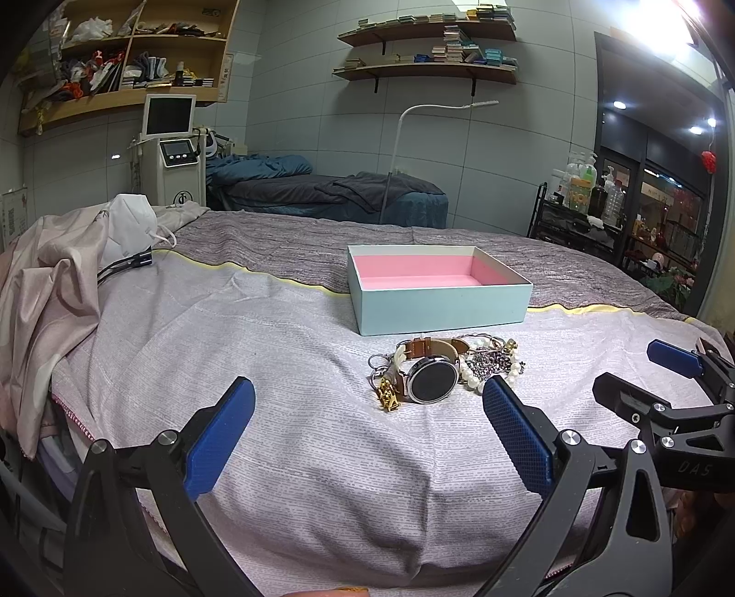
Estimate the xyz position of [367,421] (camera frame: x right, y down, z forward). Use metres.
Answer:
(0.001, 0.079, 0.167)

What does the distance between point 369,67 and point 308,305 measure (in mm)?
1761

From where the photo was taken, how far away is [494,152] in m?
1.308

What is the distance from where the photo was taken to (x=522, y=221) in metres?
1.355

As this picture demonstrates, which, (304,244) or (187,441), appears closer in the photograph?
(187,441)

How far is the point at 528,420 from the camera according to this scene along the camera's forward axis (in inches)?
2.89

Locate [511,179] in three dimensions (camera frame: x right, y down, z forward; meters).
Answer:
(0.795, -0.643, 1.315)

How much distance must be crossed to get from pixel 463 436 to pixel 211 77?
2.213 metres

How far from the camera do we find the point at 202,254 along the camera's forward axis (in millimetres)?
418

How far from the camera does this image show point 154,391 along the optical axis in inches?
6.44

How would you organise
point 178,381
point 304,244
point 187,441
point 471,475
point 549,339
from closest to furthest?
point 187,441
point 471,475
point 178,381
point 549,339
point 304,244

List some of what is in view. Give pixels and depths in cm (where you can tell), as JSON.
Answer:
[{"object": "pearl bracelet", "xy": [494, 365]}, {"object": "brown-strap watch", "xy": [430, 374], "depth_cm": 19.3}, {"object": "light blue box", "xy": [441, 308], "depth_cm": 27.2}, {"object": "gold charm", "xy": [388, 397], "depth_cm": 19.6}, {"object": "white mask", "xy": [127, 228]}]

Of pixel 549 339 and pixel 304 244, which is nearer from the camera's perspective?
pixel 549 339

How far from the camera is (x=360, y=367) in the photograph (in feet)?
0.755

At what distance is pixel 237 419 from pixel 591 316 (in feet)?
1.381

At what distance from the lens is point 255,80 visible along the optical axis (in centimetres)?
216.2

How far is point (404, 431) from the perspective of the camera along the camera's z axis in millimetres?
169

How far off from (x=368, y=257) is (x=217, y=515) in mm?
346
